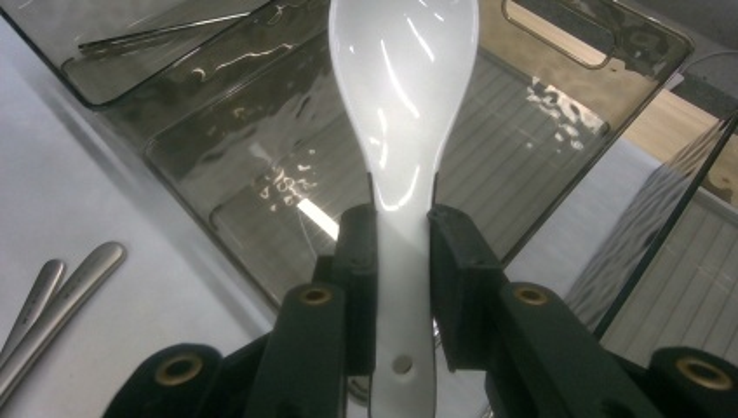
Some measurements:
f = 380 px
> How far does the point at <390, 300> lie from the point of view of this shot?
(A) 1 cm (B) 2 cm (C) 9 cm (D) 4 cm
C
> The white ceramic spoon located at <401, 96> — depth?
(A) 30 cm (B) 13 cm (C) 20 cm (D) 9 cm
D
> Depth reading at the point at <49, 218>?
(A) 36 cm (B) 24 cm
B
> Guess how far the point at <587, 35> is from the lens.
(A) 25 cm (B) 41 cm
A
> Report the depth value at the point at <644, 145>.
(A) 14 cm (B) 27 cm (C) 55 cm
B
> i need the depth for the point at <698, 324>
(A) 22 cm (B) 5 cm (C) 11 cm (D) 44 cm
A
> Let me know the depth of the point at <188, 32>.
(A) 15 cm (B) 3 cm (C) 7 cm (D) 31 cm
D
